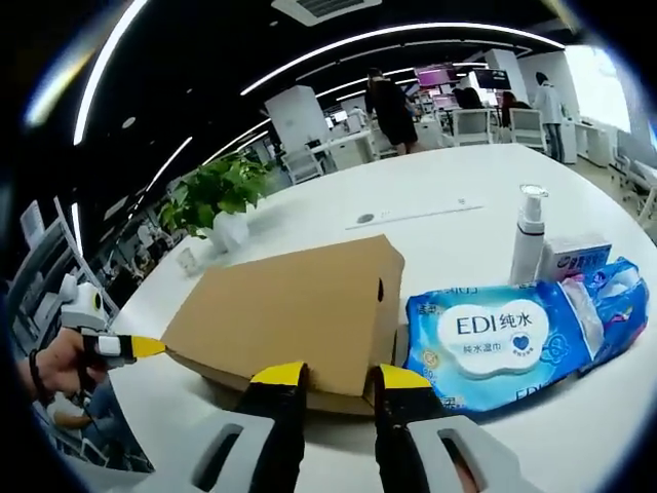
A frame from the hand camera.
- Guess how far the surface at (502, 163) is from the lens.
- About 478 millimeters
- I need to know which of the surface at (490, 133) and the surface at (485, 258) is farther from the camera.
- The surface at (490, 133)
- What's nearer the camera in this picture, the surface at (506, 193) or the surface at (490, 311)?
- The surface at (490, 311)
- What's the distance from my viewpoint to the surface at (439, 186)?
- About 474 millimeters
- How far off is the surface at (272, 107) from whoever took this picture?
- About 4273 millimeters
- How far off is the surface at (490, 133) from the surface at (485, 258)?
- About 2380 millimeters
